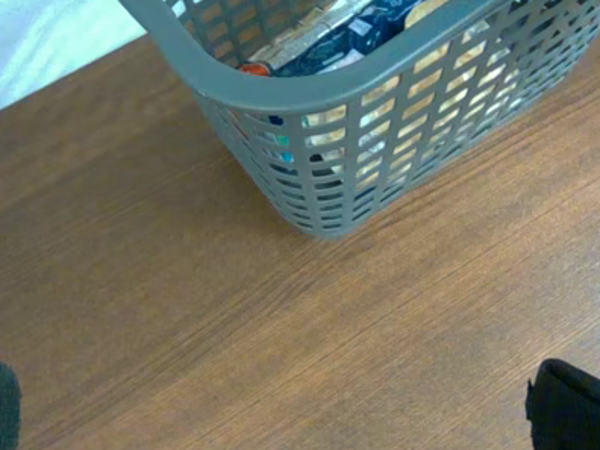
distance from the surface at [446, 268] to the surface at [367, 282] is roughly 2.9 in
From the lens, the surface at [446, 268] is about 18.3 in away.
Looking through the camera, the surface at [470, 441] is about 15.8 in away.
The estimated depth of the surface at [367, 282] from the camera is 18.4 in.
